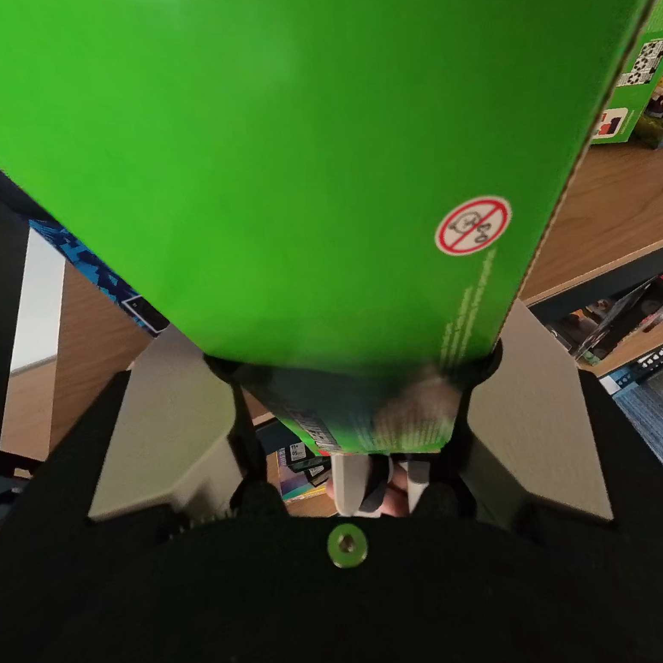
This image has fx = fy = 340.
camera-nearest of pixel x=367, y=392 and the large green box located at x=259, y=95: the large green box located at x=259, y=95
the wooden shelf located at x=641, y=206 observed depth: 0.271m
distance camera to pixel x=340, y=286: 0.068m
estimated 3D distance, pixel x=367, y=392 to the large green box located at x=259, y=95: 0.086m
pixel x=360, y=339 depth estimate: 0.084m
pixel x=290, y=507 vs pixel x=661, y=46 closest: pixel x=661, y=46
depth at pixel x=596, y=167: 0.306m
